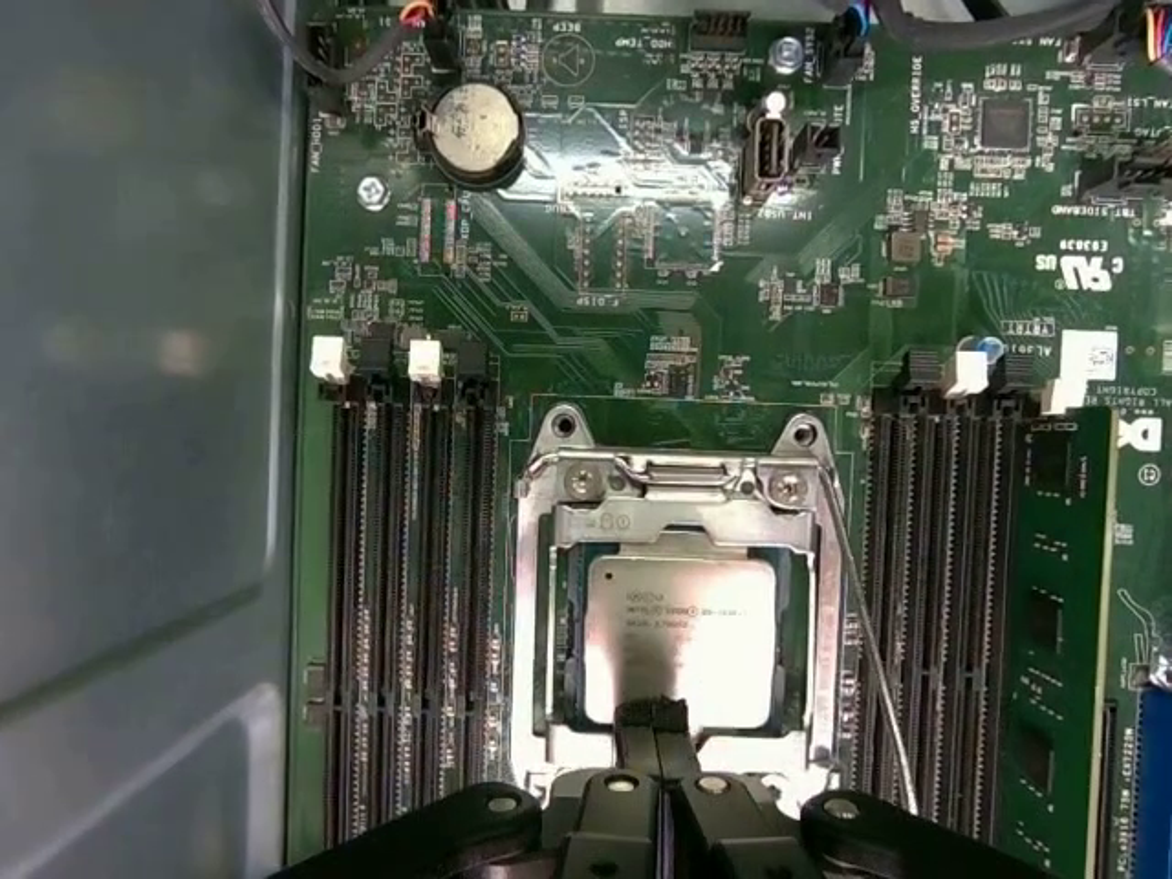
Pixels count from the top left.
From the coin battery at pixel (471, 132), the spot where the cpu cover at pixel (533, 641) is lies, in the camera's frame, 1.4 cm to the right, 11.5 cm down and 0.7 cm forward.
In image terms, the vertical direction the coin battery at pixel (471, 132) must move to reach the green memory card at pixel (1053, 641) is down.
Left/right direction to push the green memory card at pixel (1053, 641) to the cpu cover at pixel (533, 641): left.
